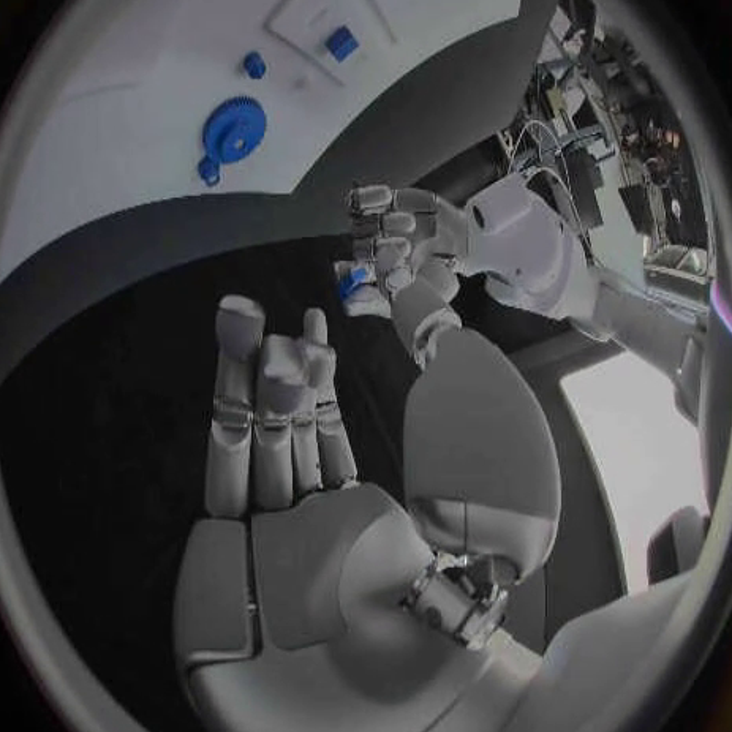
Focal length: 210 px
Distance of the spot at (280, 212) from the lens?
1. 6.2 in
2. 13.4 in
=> 2
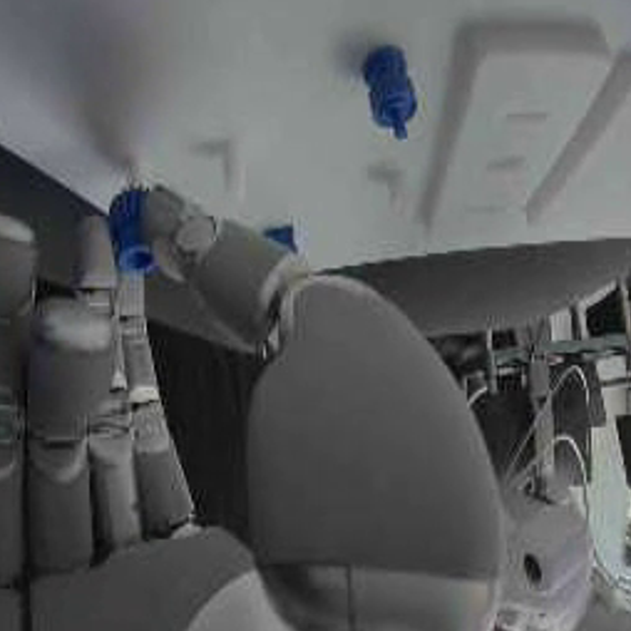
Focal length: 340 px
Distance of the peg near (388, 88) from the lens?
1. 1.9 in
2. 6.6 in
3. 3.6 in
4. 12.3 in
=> 3
